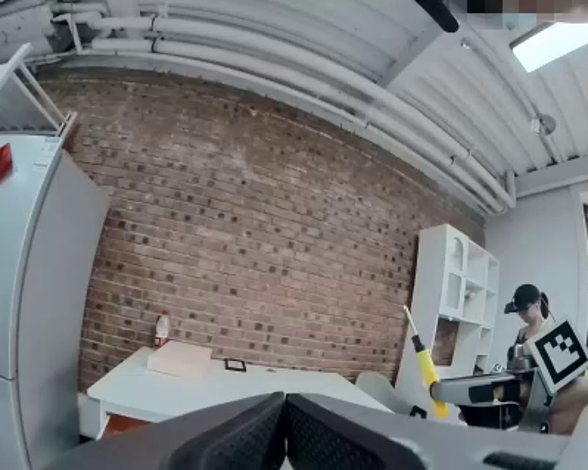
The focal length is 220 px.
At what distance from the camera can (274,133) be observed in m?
1.498

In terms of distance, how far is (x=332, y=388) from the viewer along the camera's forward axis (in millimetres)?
984

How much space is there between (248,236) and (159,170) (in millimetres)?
656

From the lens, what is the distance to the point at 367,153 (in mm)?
1768

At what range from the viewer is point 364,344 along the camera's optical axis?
139.2 centimetres

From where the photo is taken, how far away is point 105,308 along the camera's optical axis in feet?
2.970

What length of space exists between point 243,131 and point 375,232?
1.141 metres

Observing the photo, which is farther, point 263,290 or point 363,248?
point 363,248

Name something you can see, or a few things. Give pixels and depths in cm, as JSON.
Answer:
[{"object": "desk", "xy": [202, 382], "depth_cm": 72.9}]

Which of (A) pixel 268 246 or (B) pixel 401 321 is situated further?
(B) pixel 401 321

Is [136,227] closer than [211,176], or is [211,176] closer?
[136,227]

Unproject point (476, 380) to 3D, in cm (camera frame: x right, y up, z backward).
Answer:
(21.5, -15.3, -17.7)

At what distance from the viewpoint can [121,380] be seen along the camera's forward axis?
0.534 metres

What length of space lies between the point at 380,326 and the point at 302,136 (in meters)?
1.477

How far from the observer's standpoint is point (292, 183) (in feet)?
4.775

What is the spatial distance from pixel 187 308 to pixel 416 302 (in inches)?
62.38

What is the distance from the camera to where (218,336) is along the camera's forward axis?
1085mm

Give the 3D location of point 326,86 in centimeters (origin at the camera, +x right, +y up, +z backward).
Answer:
(22.1, 100.9, -141.4)
